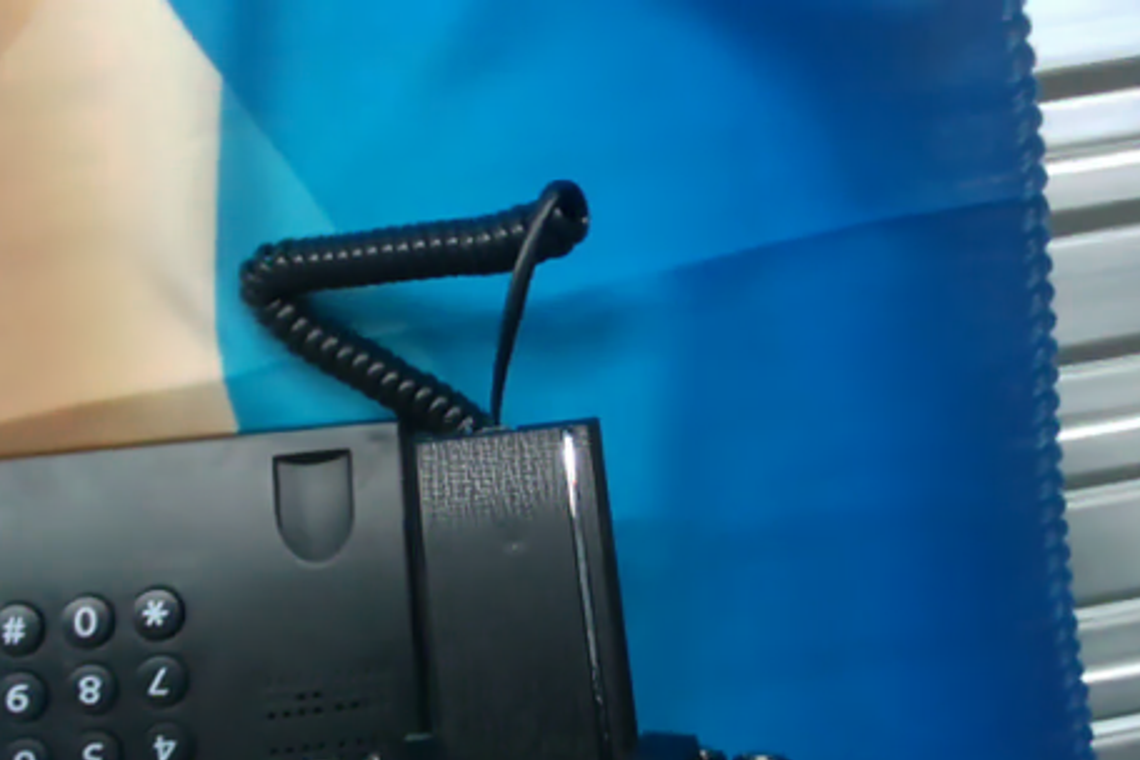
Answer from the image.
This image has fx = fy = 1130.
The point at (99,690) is 2.6 centimetres above the tabletop.
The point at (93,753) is 2.9 centimetres above the tabletop.
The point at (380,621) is 2.3 centimetres above the tabletop.
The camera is 32.2 centimetres above the tabletop.
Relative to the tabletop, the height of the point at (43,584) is 1.6 centimetres.
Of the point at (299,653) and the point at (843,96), the point at (843,96) is lower.
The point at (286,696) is 2.7 centimetres above the tabletop.
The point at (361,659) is 2.6 centimetres above the tabletop.
